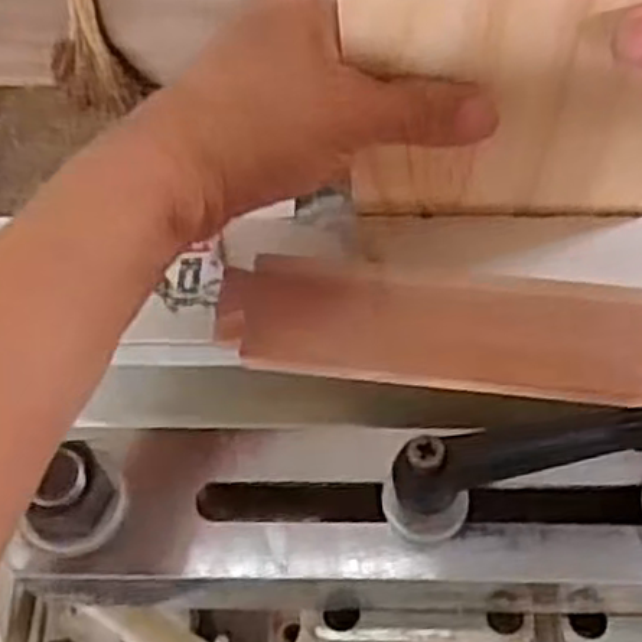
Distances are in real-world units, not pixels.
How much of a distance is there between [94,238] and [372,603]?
169 millimetres

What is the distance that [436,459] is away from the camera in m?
0.304

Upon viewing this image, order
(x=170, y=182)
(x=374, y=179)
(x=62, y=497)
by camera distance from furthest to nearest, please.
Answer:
(x=374, y=179) → (x=62, y=497) → (x=170, y=182)

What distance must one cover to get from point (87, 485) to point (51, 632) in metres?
0.175

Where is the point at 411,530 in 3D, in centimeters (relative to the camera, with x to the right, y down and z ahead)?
(3.1, 7.1, 33.4)

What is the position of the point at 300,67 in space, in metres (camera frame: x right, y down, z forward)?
(-0.006, -0.080, 0.317)

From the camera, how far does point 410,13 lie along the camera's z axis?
31.0 centimetres

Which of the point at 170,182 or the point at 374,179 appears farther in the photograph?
the point at 374,179

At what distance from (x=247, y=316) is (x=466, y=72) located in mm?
115

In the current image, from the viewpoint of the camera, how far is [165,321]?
377 millimetres

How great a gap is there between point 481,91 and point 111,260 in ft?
0.442

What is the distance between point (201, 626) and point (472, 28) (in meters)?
0.326

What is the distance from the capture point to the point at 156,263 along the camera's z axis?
30.1 centimetres

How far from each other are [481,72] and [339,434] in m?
0.183

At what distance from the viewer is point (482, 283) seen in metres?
0.351

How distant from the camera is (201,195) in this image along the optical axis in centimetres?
30.2

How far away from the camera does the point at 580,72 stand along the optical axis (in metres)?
0.326

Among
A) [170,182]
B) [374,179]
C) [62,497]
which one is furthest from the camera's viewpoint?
[374,179]

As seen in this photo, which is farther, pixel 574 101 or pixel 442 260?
pixel 442 260

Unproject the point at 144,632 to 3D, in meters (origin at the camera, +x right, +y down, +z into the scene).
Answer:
(-0.070, 0.125, 0.395)

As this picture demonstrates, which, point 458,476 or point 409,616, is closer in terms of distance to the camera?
point 458,476

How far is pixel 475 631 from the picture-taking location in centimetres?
35.3

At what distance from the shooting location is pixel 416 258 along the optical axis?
15.29 inches
